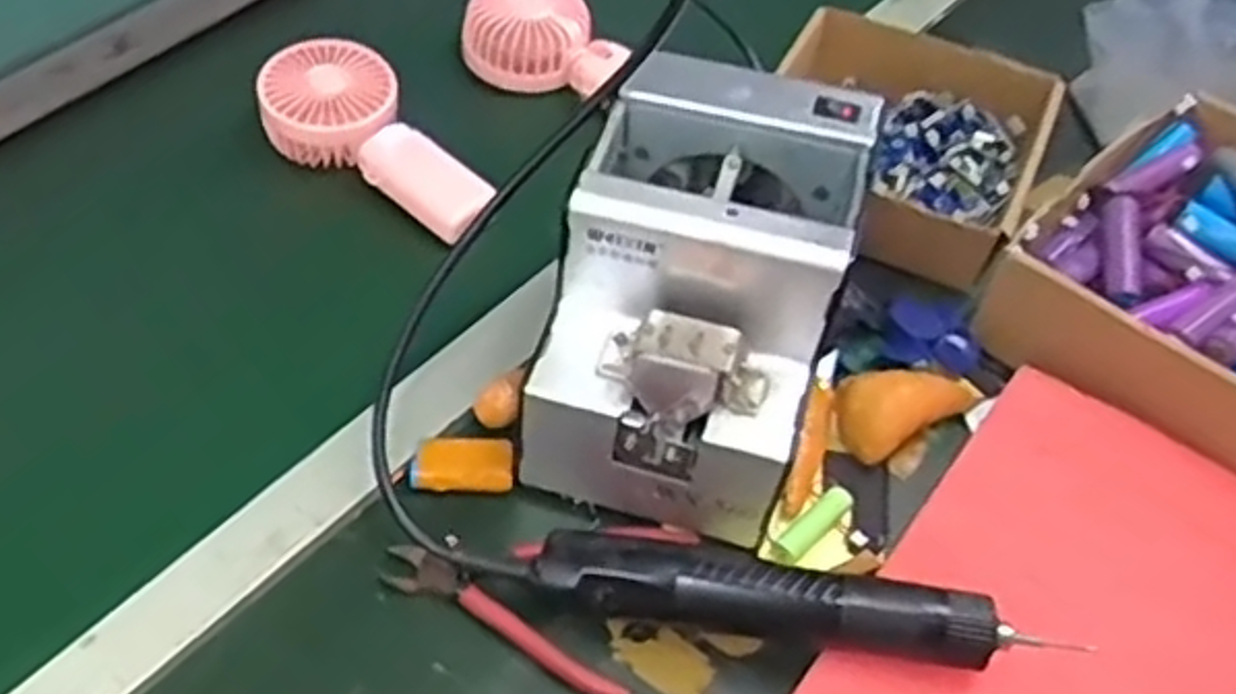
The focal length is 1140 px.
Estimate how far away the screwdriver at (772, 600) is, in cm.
52.3
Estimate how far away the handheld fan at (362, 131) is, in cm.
74.1
